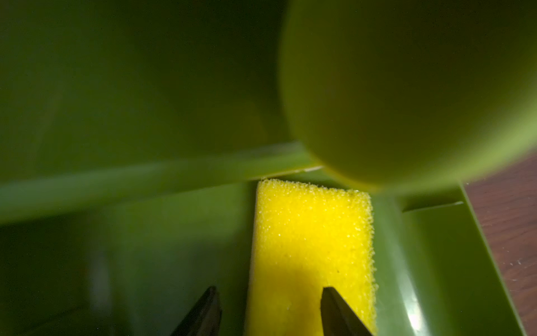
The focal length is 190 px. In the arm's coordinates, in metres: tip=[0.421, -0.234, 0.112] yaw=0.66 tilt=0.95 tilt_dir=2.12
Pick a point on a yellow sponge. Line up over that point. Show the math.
Yellow sponge: at (312, 249)
Where the gripper would land: (268, 285)
Gap right in the picture ≈ 0.022 m
Gap up in the picture ≈ 0.016 m
Picture right, in the arm's axes = (cos(yaw), sin(yaw)) = (cos(0.66), sin(0.66)) = (0.790, 0.613)
Picture up, in the arm's axes = (-sin(yaw), cos(yaw)) = (-0.613, 0.790)
Move = gap right × picture right + gap up × picture up = 0.022 × (0.790, 0.613) + 0.016 × (-0.613, 0.790) = (0.008, 0.026) m
Goal = tip + move = (0.421, -0.234) + (0.008, 0.026) = (0.429, -0.208) m
Distance to move = √(0.008² + 0.026²) = 0.027 m
Lined up already (within 0.02 m)? 0.027 ≥ 0.02, so no
